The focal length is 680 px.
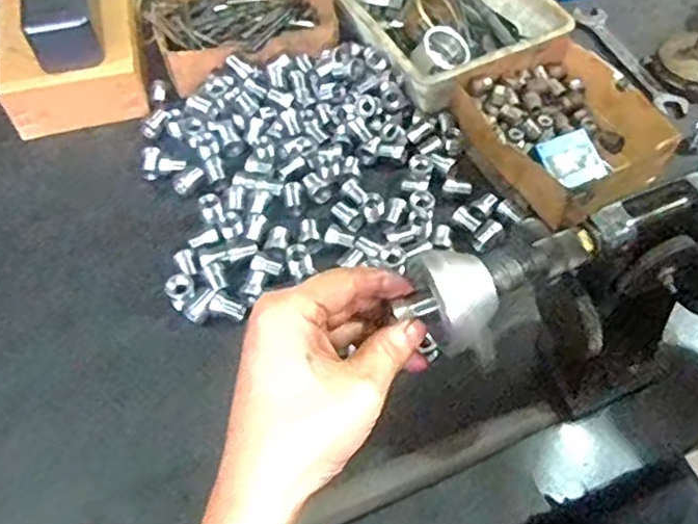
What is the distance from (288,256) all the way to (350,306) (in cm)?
20.8

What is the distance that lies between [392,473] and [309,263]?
0.170m

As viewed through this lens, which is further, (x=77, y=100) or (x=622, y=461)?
(x=77, y=100)

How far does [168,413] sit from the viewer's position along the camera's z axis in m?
0.485

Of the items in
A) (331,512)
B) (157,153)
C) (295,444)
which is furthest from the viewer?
(157,153)

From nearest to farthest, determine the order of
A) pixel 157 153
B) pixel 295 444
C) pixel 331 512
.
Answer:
1. pixel 295 444
2. pixel 331 512
3. pixel 157 153

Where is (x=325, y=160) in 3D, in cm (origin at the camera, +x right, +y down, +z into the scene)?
(-2.0, -9.0, 60.1)

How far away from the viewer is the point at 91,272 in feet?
1.868

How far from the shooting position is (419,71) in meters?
0.594

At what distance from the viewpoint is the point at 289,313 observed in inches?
11.62

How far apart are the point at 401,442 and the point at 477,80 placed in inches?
12.81

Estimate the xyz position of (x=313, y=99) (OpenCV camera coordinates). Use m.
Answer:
(-0.033, -0.154, 0.642)

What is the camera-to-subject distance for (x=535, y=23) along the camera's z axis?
0.655m

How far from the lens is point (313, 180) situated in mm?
589

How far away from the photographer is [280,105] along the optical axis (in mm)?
623

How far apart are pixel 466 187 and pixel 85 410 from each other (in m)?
0.341

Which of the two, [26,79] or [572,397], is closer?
[572,397]

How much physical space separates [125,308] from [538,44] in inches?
16.93

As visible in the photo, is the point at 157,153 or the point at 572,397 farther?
the point at 157,153

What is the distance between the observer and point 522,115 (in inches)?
23.97

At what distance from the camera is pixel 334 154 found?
0.604 m

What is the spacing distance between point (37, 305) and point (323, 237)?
227mm

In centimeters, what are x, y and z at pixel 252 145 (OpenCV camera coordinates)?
(-8.6, -10.6, 61.5)
